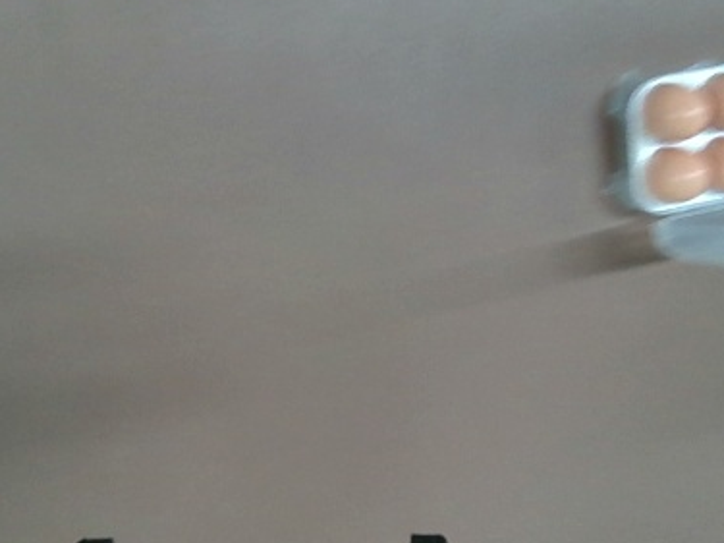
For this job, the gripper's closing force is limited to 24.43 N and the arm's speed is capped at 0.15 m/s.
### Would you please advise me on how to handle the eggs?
Grip them gently and avoid squeezing or dropping them, because their shells crack easily.

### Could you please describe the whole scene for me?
An open carton holding brown eggs is partly visible at the upper right, on a plain greyish-brown surface. The rest of the surface is mostly empty apart from soft shadows, and two small dark tips show at the bottom edge. The picture is slightly blurry.

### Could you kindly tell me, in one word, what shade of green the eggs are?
Brown

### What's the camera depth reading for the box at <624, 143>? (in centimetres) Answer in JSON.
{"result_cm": 56.2}

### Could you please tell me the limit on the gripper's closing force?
24.43 N

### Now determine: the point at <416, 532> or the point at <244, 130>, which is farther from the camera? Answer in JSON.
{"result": "point at <416, 532>"}

